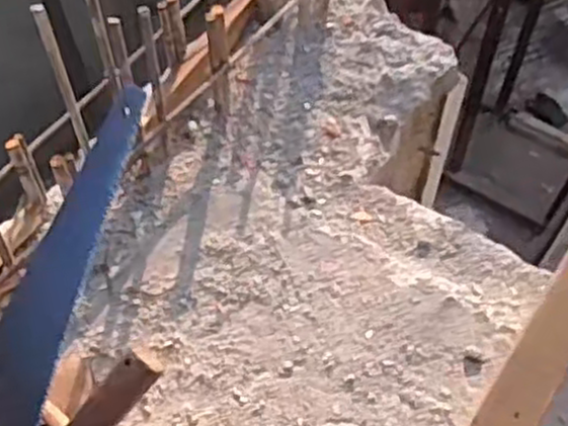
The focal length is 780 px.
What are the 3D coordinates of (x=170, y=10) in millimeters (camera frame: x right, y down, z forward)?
(-149, -263, 1028)

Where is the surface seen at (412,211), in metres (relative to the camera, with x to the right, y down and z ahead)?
(0.160, 0.000, 1.000)

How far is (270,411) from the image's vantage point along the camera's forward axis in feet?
2.69

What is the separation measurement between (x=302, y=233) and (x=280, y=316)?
0.12 m

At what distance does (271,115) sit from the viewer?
108.0cm

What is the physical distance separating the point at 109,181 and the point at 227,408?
12.13 inches

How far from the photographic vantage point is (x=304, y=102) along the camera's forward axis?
109.8 centimetres

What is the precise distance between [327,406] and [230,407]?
10.4 centimetres

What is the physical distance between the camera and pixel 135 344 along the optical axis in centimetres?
86.1

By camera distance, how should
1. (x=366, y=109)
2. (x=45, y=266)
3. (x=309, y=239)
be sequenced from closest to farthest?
(x=45, y=266), (x=309, y=239), (x=366, y=109)

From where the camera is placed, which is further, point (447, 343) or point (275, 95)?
point (275, 95)

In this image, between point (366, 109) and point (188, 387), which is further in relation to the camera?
point (366, 109)

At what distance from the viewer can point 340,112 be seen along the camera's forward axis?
1.09 metres

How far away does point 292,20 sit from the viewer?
3.858 feet

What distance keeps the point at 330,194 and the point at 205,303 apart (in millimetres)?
228

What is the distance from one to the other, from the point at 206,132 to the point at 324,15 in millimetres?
286

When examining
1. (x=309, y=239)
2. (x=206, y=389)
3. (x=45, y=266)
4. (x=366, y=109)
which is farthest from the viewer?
(x=366, y=109)

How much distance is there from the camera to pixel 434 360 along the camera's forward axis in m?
0.86

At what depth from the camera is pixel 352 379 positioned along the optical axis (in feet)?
2.74

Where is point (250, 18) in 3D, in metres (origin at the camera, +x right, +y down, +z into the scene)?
(-0.051, -0.284, 1.170)

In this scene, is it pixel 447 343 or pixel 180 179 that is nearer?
pixel 447 343

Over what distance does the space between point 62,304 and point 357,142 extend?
1.799 feet

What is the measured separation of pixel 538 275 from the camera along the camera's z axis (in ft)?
3.11
